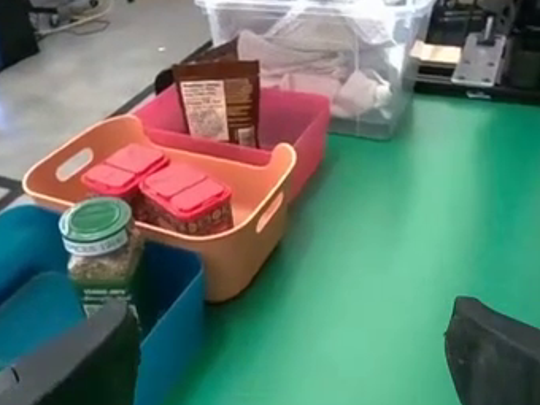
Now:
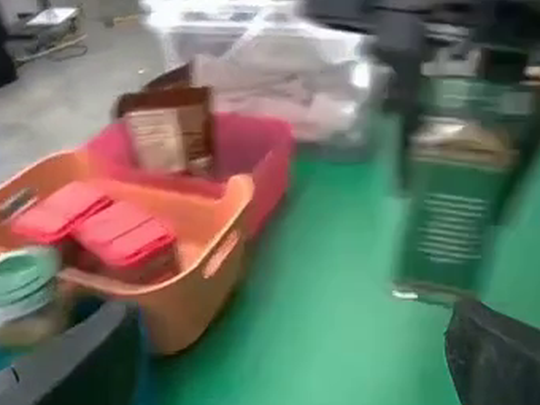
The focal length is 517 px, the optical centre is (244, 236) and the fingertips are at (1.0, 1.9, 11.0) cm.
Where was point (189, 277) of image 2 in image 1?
[243, 230]
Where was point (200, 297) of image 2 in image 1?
[250, 251]
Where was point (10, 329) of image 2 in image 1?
[88, 266]
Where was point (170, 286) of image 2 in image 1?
[228, 237]
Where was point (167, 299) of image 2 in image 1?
[223, 249]
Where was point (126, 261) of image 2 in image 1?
[189, 212]
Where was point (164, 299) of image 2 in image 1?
[220, 249]
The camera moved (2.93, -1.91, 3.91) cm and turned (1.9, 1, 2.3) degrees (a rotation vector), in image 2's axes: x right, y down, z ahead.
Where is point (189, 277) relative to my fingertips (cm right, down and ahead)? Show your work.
Same point in image 1: (243, 230)
Lens distortion: small
With the camera's turn undone = (243, 230) rotated by (-1.9, -1, -2.3) degrees = (234, 247)
Disparity in x = 234 - 189 = 45 px
Pixels from centre = 234 - 244 = -10 px
Depth = (focal length * move right - pixels from centre * move ahead) / disparity = (517 * 2.93 - (-10) * 3.91) / 45 = (1514.81 - (-39.1)) / 45 = 1553.91 / 45 = 34.5 cm
Right of the camera = (x - centre x) * depth / focal length = (189 - 244) * 34.5 / 517 = -3.7 cm
Down from the camera = (y - centre y) * depth / focal length = (277 - 236) * 34.5 / 517 = 2.7 cm
From the fingertips = (right, down, depth) - fingertips = (-3.7, 2.7, 34.5) - (1.0, 1.9, 11.0) = (-4.7, 0.8, 23.5) cm
Between the fingers? no
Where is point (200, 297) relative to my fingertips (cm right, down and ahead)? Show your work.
Same point in image 1: (250, 251)
Lens distortion: small
With the camera's turn undone = (250, 251) rotated by (-1.9, -1, -2.3) degrees = (242, 268)
Disparity in x = 242 - 200 = 42 px
Pixels from centre = 242 - 244 = -2 px
Depth = (focal length * move right - pixels from centre * move ahead) / disparity = (517 * 2.93 - (-2) * 3.91) / 42 = (1514.81 - (-7.82)) / 42 = 1522.63 / 42 = 36.3 cm
Right of the camera = (x - centre x) * depth / focal length = (200 - 244) * 36.3 / 517 = -3.1 cm
Down from the camera = (y - centre y) * depth / focal length = (297 - 236) * 36.3 / 517 = 4.3 cm
From the fingertips = (right, down, depth) - fingertips = (-3.1, 4.3, 36.3) - (1.0, 1.9, 11.0) = (-4.1, 2.4, 25.3) cm
Between the fingers? no
